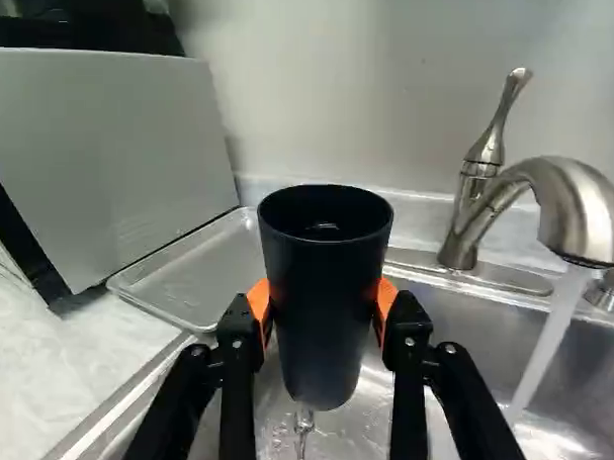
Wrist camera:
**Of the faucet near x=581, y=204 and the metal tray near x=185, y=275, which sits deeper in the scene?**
metal tray

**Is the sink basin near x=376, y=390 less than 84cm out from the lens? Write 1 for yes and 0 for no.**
1

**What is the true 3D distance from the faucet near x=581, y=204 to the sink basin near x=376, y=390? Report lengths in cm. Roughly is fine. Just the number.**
41

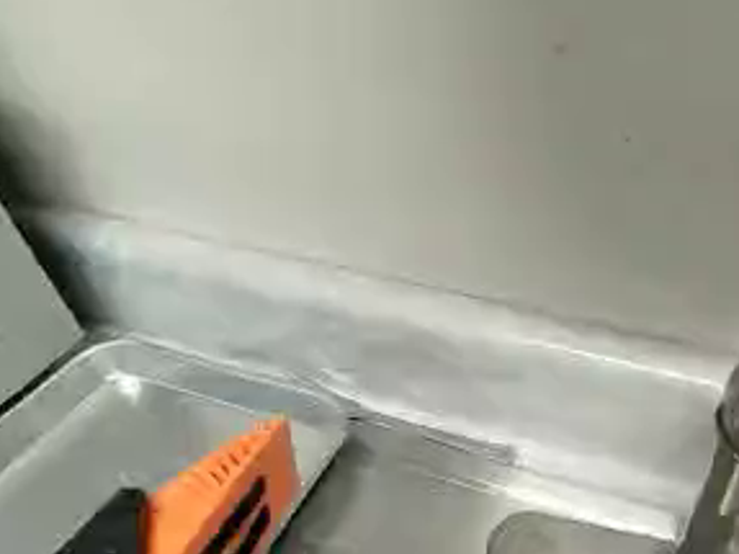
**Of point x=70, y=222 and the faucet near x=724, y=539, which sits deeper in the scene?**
point x=70, y=222

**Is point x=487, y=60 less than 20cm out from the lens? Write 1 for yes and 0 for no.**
0

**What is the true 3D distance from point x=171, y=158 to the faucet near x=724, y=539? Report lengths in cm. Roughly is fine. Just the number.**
40

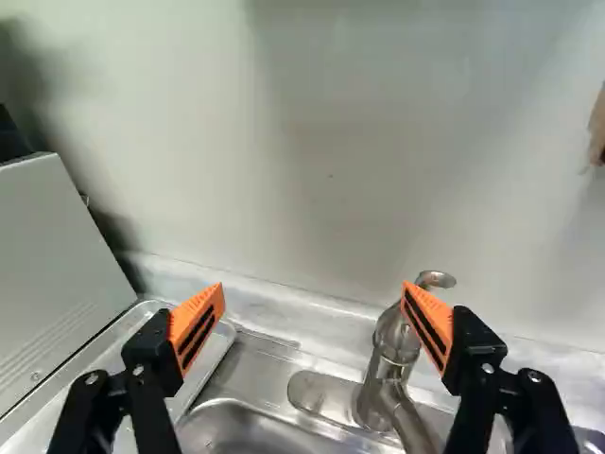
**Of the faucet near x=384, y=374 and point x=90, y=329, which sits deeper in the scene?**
point x=90, y=329

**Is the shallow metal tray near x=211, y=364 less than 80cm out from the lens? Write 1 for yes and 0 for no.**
1

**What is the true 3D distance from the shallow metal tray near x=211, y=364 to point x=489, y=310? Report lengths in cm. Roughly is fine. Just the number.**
43

